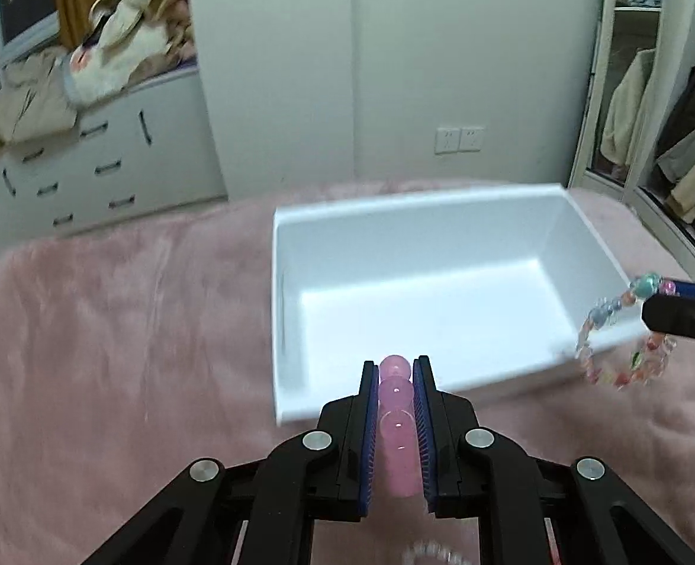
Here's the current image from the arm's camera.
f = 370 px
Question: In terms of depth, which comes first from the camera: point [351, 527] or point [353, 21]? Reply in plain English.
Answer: Should be point [351, 527].

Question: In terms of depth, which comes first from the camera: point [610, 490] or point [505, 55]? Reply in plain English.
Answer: Should be point [610, 490].

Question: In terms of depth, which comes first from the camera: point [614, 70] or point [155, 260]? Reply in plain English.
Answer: Should be point [155, 260].

